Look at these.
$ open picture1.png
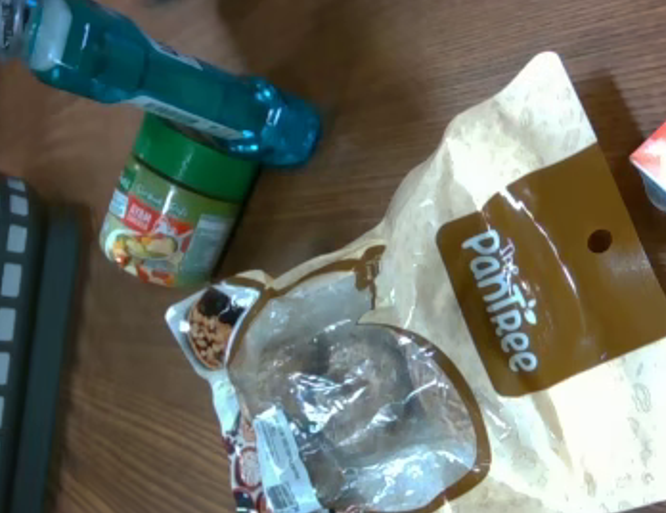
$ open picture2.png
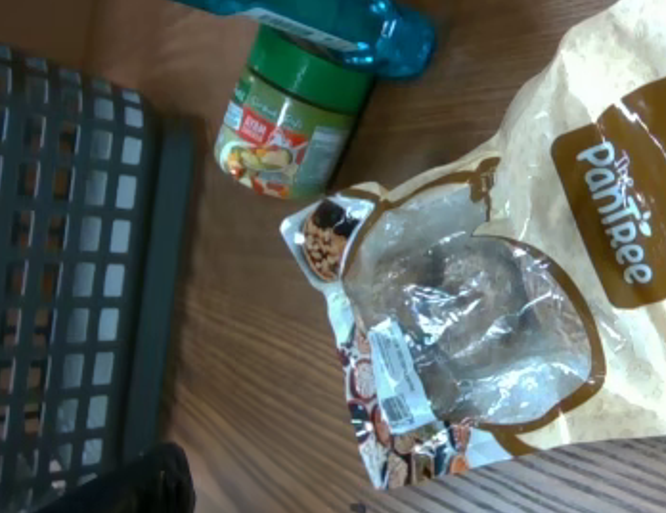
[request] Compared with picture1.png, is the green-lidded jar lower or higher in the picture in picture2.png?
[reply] higher
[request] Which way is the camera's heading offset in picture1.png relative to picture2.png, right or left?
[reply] right
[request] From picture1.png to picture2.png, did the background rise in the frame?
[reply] yes
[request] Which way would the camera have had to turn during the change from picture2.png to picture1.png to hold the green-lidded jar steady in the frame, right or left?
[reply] left
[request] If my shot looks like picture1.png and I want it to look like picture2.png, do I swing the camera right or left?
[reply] left
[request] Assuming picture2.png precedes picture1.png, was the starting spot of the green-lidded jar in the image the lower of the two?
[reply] no
